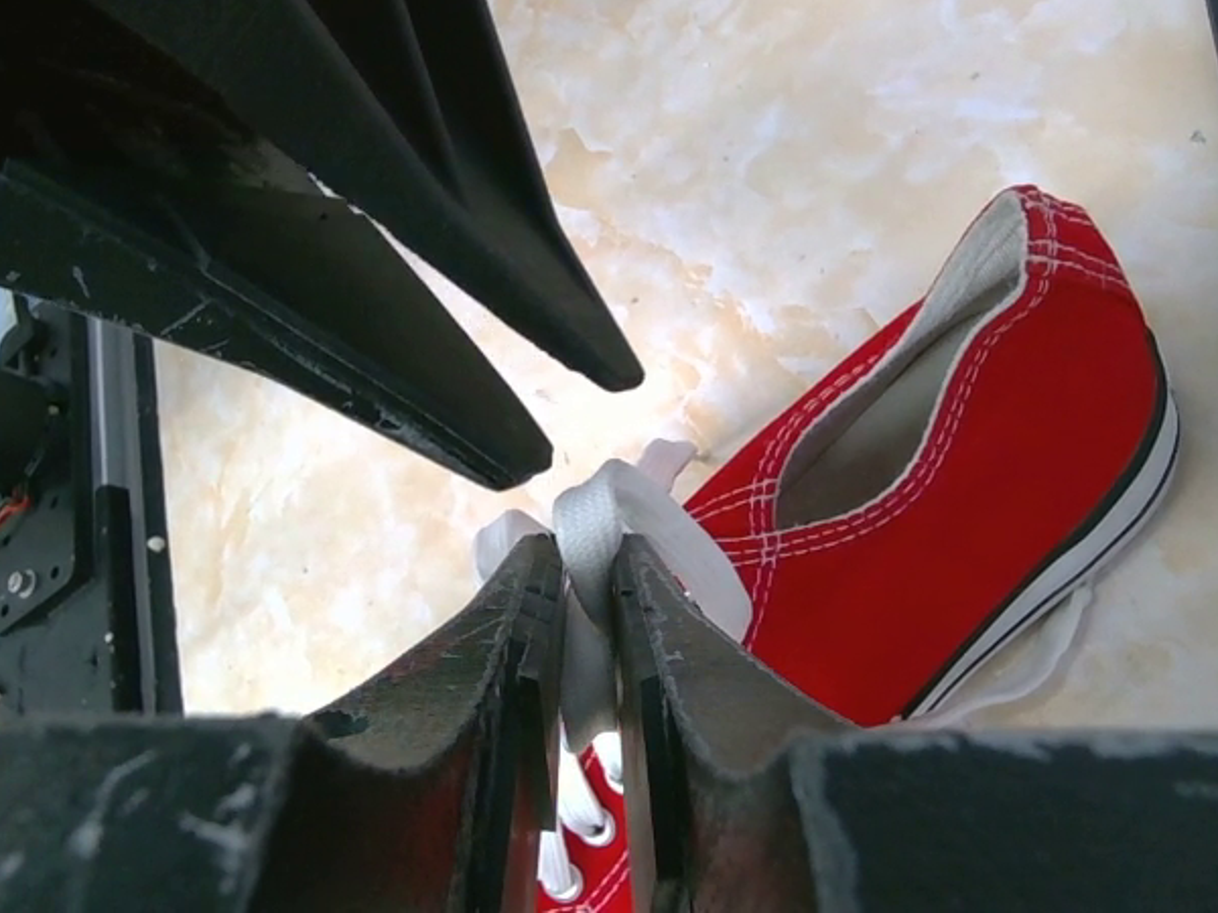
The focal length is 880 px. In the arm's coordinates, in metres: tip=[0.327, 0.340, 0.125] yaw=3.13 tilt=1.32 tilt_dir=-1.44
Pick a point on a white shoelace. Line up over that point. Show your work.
White shoelace: at (616, 506)
Going straight down, the gripper lands at: (787, 649)
Gap right in the picture ≈ 0.011 m (measured in the arm's xy plane; from this camera angle, the point appears left of the landing spot)
Gap up in the picture ≈ 0.004 m
Picture right, in the arm's axes = (cos(yaw), sin(yaw)) = (cos(3.13), sin(3.13)) = (-1.000, 0.012)
Picture up, in the arm's axes = (-sin(yaw), cos(yaw)) = (-0.012, -1.000)
Move = gap right · picture right + gap up · picture up = 0.011 · (-1.000, 0.012) + 0.004 · (-0.012, -1.000) = (-0.011, -0.004) m
New position = tip + move = (0.327, 0.340) + (-0.011, -0.004) = (0.316, 0.336) m
Distance to move = √((-0.011)² + (-0.004)²) = 0.012 m
Lined up before moving (within 0.02 m)? 0.012 < 0.02, so yes
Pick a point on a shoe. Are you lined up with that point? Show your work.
Shoe: at (926, 508)
Going straight down, the gripper lands at: (787, 649)
Gap right in the picture ≈ 0.049 m
Gap up in the picture ≈ 0.015 m
Picture right, in the arm's axes = (cos(yaw), sin(yaw)) = (cos(3.13), sin(3.13)) = (-1.000, 0.012)
Picture up, in the arm's axes = (-sin(yaw), cos(yaw)) = (-0.012, -1.000)
Move = gap right · picture right + gap up · picture up = 0.049 · (-1.000, 0.012) + 0.015 · (-0.012, -1.000) = (-0.049, -0.014) m
New position = tip + move = (0.327, 0.340) + (-0.049, -0.014) = (0.278, 0.326) m
Distance to move = √((-0.049)² + (-0.014)²) = 0.051 m
Lined up (within 0.02 m)? 0.051 ≥ 0.02, so no
